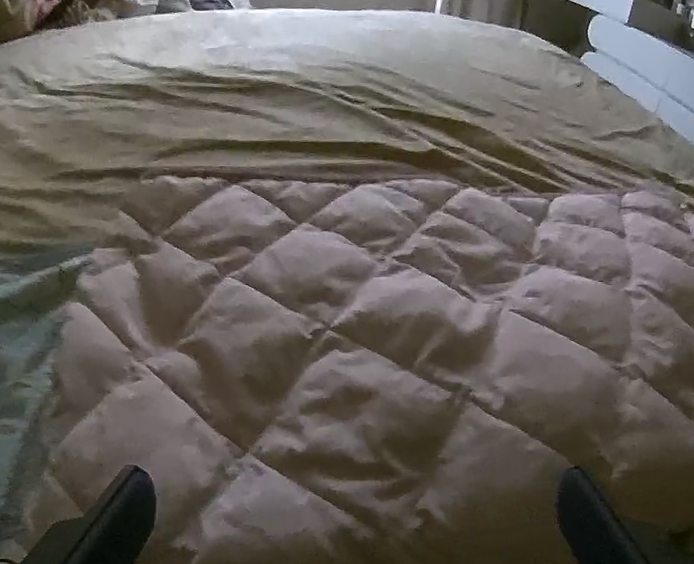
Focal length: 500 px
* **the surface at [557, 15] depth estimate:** 2240 mm
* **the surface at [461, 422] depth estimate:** 208 mm
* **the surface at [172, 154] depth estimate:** 559 mm
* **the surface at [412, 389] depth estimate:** 219 mm
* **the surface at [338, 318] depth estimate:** 251 mm
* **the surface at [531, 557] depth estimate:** 188 mm
